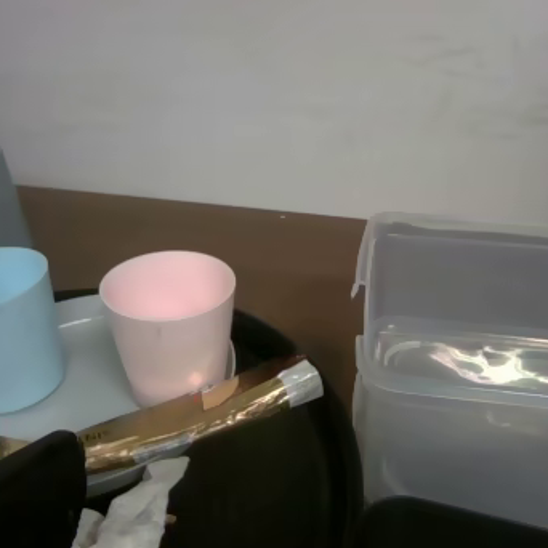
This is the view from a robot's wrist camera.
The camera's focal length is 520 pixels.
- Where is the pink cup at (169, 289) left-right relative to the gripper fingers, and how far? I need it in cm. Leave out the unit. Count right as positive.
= -10.4
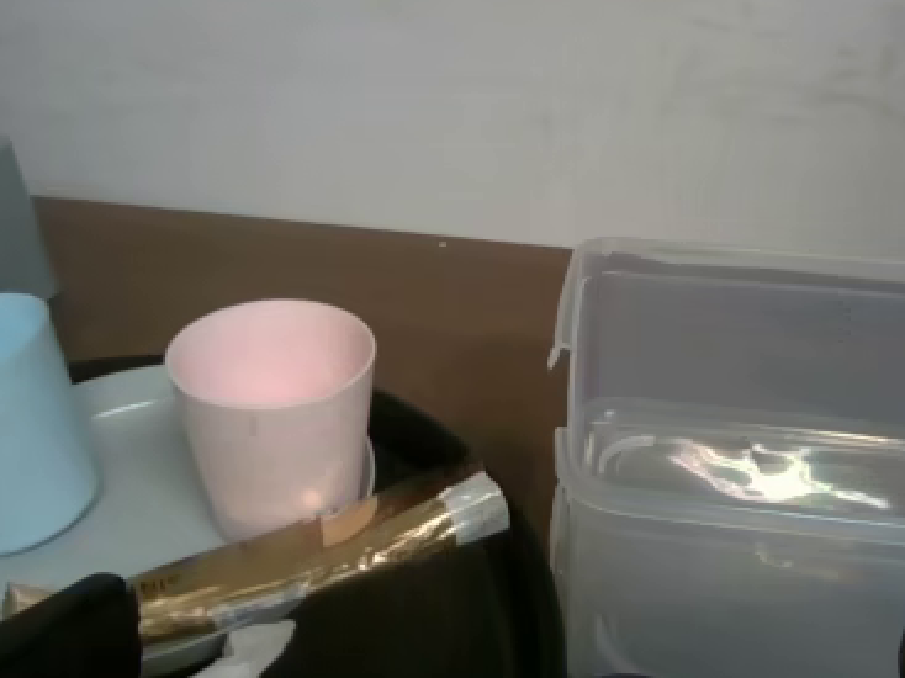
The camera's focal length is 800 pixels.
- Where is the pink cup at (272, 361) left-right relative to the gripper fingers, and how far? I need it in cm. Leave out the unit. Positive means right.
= -10.3
